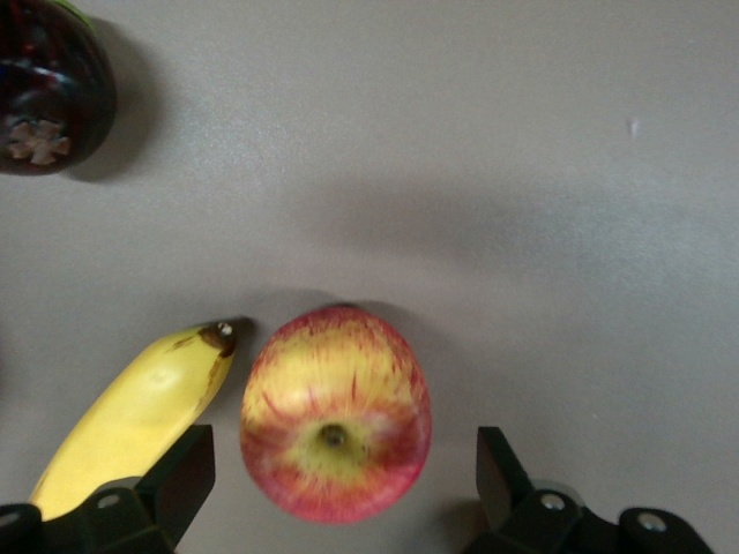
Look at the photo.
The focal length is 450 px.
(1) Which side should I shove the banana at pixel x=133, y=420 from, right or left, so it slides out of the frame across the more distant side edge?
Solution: left
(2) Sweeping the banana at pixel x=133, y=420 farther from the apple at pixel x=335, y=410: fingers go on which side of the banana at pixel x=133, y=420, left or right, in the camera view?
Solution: right
